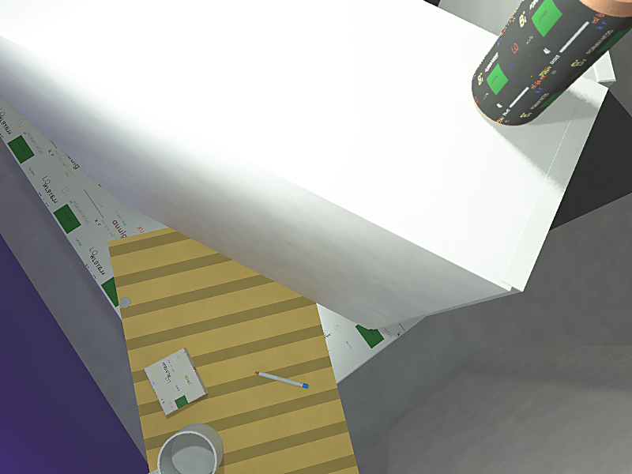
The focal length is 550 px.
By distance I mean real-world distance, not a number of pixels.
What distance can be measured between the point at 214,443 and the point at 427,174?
2.080ft

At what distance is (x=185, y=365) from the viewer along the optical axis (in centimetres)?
90.5

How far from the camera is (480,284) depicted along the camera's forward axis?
0.373 m

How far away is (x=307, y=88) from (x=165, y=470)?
68.7 centimetres

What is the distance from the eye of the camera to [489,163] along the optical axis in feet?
1.224

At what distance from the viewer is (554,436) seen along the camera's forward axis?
35.79 inches

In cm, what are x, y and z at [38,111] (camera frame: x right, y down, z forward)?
(-28.1, -12.7, 56.2)

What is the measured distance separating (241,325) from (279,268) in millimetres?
208

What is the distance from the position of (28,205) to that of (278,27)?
5.649 ft

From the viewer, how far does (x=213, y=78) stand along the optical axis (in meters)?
0.375

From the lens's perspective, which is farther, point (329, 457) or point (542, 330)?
point (542, 330)

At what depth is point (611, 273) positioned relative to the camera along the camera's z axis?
189.5cm

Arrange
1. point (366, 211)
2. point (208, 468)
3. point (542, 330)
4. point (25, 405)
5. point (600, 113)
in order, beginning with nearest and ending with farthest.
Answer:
point (366, 211)
point (600, 113)
point (208, 468)
point (25, 405)
point (542, 330)

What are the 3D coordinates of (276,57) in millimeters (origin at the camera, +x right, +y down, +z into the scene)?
(-27, -123, 381)

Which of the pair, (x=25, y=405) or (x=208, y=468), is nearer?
(x=208, y=468)

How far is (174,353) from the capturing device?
908mm

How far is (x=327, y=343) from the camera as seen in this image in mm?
955

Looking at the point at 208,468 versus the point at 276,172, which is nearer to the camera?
the point at 276,172

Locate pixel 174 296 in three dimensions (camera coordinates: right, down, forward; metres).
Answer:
(-0.244, 0.103, 0.956)

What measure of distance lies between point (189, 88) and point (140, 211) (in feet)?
2.076

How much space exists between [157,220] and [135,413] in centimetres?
99.9

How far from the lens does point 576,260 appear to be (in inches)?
74.73

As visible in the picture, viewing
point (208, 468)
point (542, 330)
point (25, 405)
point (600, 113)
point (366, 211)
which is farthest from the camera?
point (542, 330)
